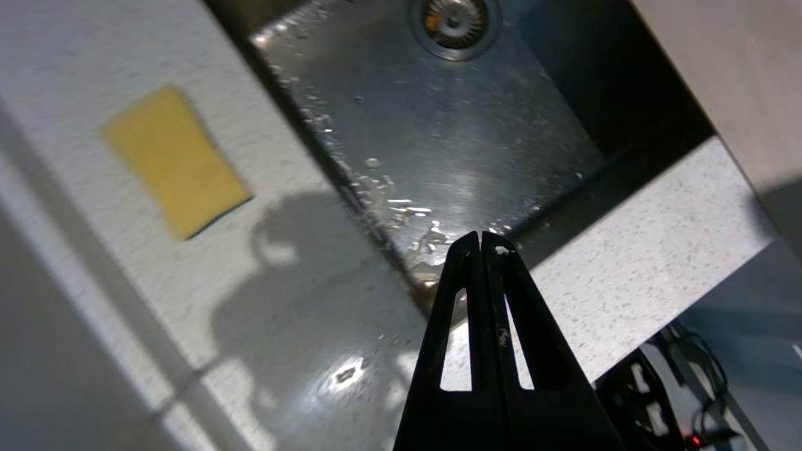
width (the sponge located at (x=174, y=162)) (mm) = 58
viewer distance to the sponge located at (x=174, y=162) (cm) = 34
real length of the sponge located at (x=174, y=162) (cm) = 10
